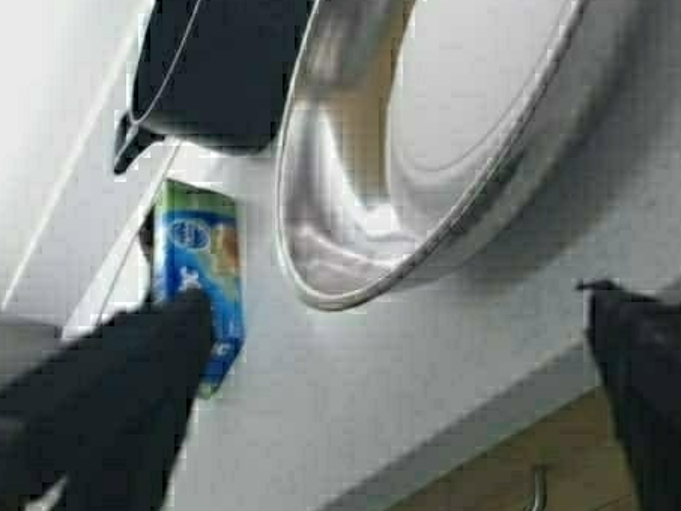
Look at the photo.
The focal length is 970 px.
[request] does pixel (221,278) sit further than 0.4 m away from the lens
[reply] yes
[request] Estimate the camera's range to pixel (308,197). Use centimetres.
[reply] 48.7 cm
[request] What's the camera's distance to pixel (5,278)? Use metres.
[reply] 1.428 m
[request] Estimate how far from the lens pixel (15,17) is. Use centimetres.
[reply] 98.8 cm
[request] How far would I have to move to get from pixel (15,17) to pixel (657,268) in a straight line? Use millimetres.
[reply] 852 mm
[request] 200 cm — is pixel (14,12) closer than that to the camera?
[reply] yes
